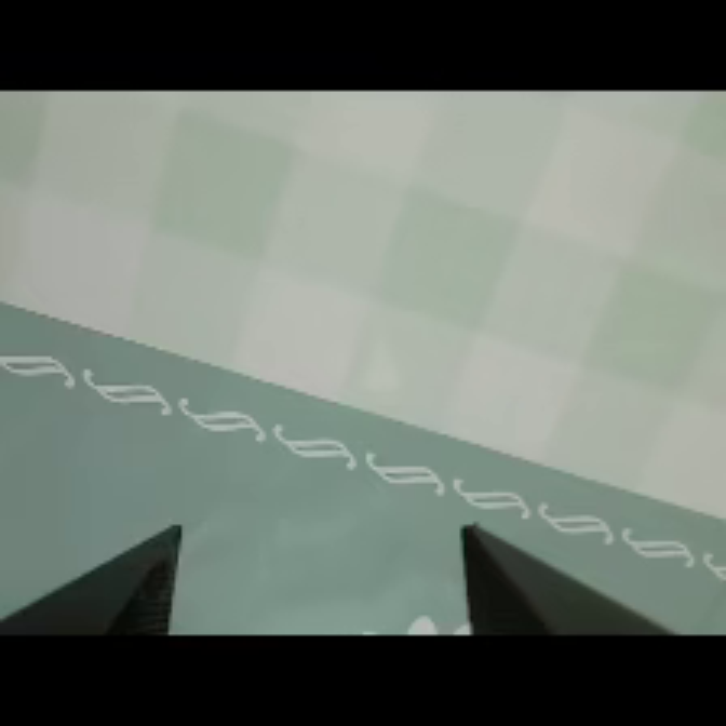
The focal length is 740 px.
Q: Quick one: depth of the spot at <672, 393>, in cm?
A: 28.2 centimetres
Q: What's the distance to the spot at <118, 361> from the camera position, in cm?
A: 27.1 centimetres
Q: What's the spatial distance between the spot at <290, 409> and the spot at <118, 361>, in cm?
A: 6.5 centimetres
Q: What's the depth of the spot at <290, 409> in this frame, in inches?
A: 11.0 inches
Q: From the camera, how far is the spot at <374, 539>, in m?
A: 0.295 metres
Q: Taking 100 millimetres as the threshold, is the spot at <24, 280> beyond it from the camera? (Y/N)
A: Y
